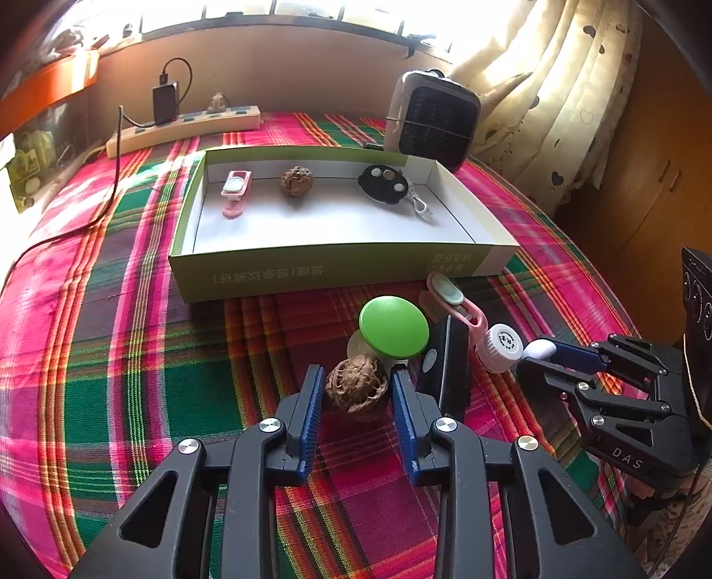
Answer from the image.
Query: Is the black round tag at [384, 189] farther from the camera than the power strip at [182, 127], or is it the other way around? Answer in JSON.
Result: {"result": "power strip"}
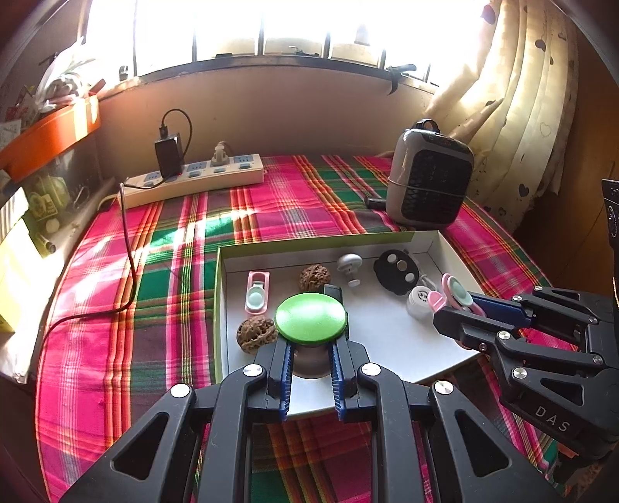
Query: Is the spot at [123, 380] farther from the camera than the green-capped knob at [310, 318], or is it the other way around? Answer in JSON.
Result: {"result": "spot at [123, 380]"}
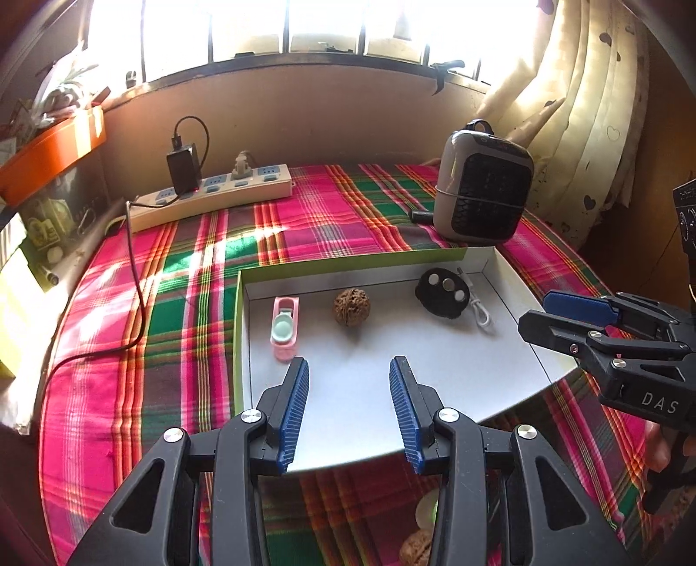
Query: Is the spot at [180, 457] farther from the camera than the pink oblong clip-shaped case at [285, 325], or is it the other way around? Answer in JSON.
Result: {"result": "pink oblong clip-shaped case at [285, 325]"}
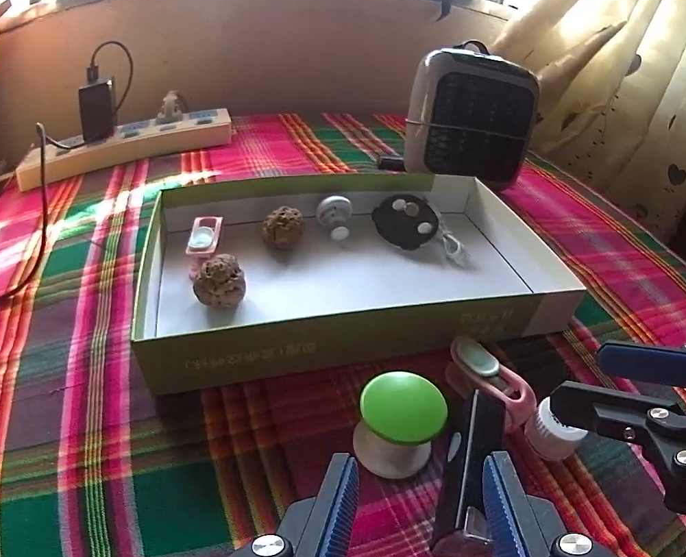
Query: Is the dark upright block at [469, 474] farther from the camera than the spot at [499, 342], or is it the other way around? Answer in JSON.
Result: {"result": "spot at [499, 342]"}
